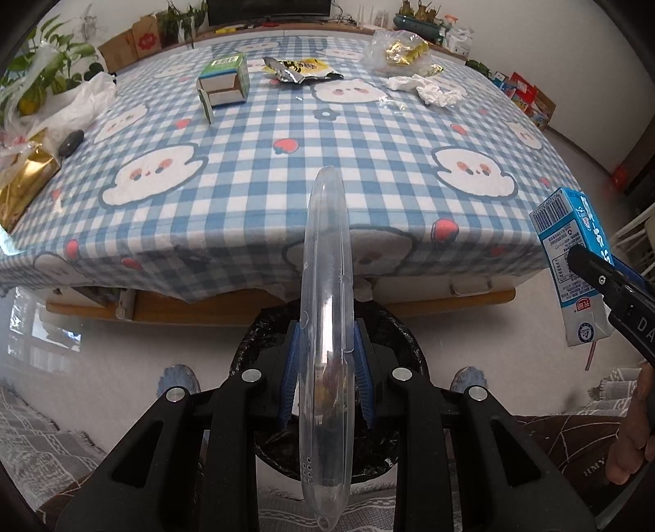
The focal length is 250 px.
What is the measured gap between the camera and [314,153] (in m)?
0.206

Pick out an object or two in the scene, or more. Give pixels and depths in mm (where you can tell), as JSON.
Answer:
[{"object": "table", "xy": [246, 213], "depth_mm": 172}, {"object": "clear plastic lid", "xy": [326, 287]}, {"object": "green box", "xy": [224, 80], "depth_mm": 207}, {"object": "yellow snack wrapper", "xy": [302, 68], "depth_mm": 281}, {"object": "black-lined trash bin", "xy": [401, 343], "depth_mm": 356}]

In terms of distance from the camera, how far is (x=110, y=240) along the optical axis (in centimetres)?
15.5

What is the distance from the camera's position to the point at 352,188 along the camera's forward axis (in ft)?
0.624

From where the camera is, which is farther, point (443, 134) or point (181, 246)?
point (443, 134)

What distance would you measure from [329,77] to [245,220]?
0.267 m

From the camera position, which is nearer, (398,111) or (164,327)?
(398,111)

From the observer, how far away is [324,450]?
92mm

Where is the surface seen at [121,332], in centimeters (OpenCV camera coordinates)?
(-58.6, 18.3, 53.2)

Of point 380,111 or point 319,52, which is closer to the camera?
point 380,111

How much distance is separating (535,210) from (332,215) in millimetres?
236

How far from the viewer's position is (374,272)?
233 mm

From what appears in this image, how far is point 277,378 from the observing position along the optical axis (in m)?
0.077

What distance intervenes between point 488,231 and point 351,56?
0.413 m

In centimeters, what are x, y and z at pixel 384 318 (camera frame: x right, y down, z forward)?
(8.7, 7.4, 35.8)

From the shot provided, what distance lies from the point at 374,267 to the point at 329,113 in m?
0.175

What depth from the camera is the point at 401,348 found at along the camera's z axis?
356 mm

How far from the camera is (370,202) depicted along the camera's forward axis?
0.608 ft
